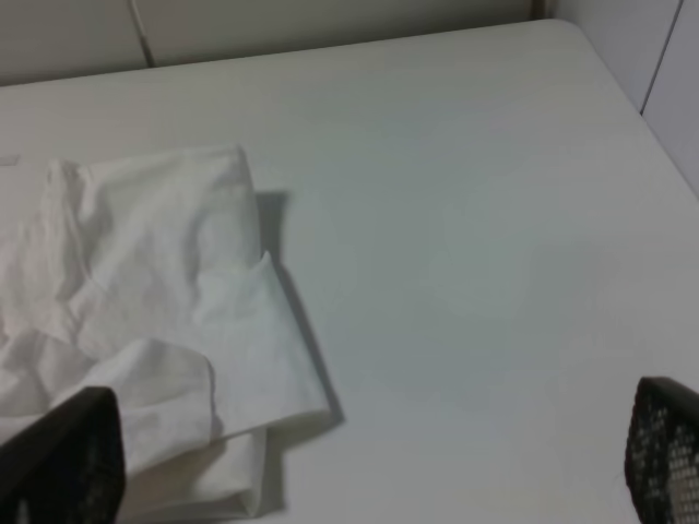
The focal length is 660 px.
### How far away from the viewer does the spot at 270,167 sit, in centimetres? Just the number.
56.5

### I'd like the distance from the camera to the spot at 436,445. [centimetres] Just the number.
38.6

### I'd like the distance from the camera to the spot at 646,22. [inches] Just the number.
21.4

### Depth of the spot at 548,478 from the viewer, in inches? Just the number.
14.5

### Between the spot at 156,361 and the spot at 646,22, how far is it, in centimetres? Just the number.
46.5

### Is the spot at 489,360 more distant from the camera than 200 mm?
Yes

